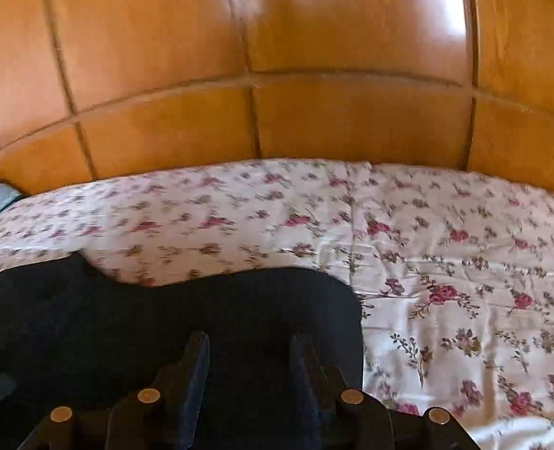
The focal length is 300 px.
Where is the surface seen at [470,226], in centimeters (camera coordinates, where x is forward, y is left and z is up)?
(31.4, -24.3, 0.6)

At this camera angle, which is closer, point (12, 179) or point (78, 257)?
point (78, 257)

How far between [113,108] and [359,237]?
523mm

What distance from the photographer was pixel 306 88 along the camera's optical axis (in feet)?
1.484

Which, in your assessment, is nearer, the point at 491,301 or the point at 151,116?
the point at 491,301

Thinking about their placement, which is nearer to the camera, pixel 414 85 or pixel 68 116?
pixel 414 85

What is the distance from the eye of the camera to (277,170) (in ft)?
1.514

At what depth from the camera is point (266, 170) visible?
465 millimetres

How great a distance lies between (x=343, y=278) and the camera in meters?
0.258

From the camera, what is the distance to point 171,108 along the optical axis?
498mm

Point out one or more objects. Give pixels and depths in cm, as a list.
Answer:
- flowered bedspread (467,273): 24.7 cm

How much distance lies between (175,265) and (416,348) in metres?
0.243

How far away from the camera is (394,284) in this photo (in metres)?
0.247

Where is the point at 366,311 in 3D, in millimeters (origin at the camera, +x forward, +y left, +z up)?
(225, -73, -68)

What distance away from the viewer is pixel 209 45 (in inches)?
16.77

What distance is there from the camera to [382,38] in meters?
0.383

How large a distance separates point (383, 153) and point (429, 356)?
39.1 centimetres

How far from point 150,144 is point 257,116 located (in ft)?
0.738
